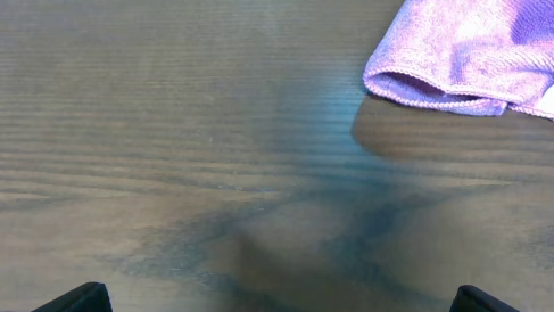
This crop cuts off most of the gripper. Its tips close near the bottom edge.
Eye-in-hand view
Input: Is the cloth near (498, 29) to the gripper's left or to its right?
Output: right
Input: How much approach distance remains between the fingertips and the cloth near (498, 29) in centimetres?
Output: 17.7 cm
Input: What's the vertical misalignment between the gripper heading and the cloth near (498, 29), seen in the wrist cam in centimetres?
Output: 5.2 cm up
